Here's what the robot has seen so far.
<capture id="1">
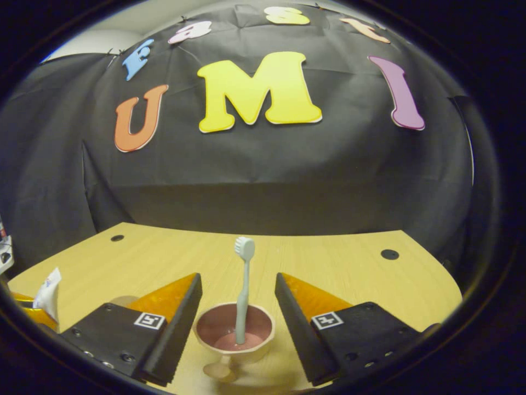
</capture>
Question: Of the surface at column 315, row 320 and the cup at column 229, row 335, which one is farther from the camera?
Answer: cup at column 229, row 335

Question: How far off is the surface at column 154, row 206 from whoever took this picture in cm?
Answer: 52.4

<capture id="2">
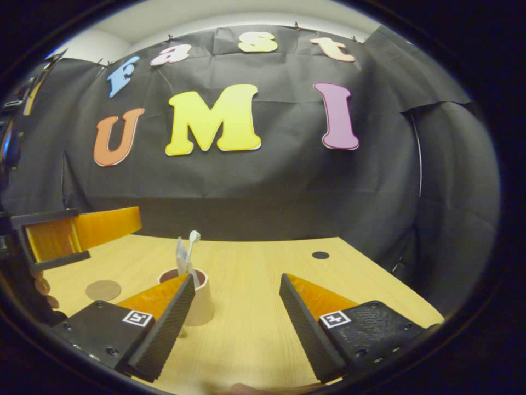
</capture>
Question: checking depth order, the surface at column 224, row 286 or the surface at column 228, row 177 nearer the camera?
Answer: surface at column 224, row 286

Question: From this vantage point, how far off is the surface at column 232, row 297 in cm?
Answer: 29.0

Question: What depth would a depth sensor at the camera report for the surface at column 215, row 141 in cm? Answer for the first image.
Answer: 46.8

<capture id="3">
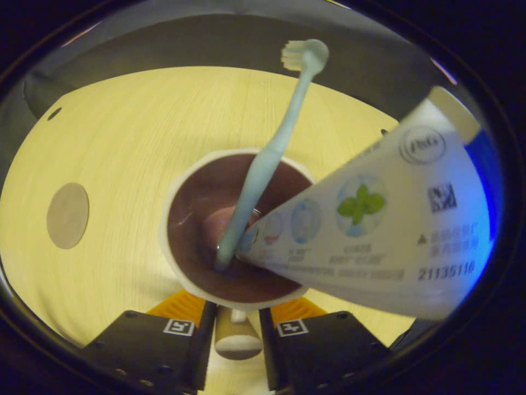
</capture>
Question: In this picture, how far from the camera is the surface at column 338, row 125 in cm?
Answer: 25.8

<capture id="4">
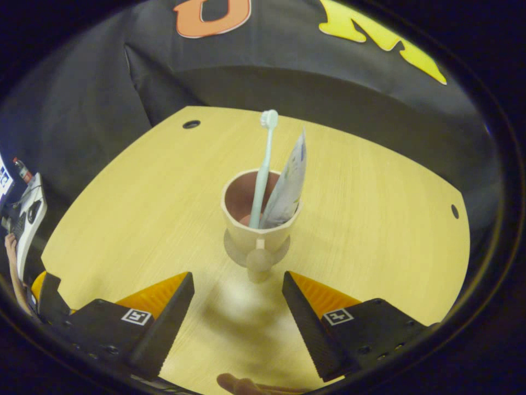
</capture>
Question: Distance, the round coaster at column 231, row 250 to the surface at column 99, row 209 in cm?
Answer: 31.8

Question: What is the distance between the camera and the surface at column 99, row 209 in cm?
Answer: 25.5

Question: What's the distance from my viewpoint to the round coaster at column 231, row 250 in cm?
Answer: 23.1

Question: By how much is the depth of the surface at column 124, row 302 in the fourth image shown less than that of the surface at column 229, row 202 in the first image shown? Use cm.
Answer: 41.9

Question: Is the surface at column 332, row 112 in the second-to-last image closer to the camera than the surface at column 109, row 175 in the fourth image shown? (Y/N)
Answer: Y.

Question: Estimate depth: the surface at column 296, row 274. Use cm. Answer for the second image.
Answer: 37.6

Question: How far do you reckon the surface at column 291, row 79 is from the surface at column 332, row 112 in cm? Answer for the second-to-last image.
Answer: 12.5

